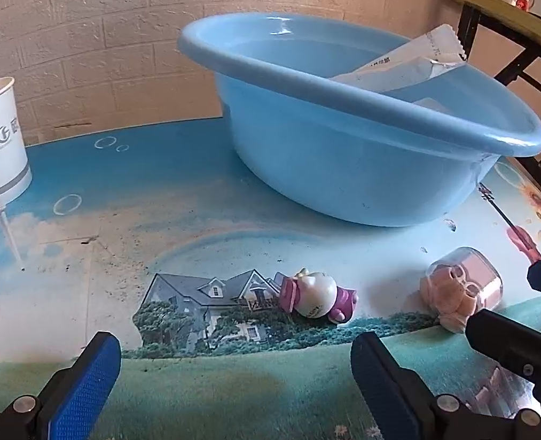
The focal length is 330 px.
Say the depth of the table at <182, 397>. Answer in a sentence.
The estimated depth of the table at <182, 397> from the camera is 11.7 cm.

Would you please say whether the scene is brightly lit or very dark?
It is brightly lit.

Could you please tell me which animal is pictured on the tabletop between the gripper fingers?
It's a house, not an animal.

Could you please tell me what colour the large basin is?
Light blue.

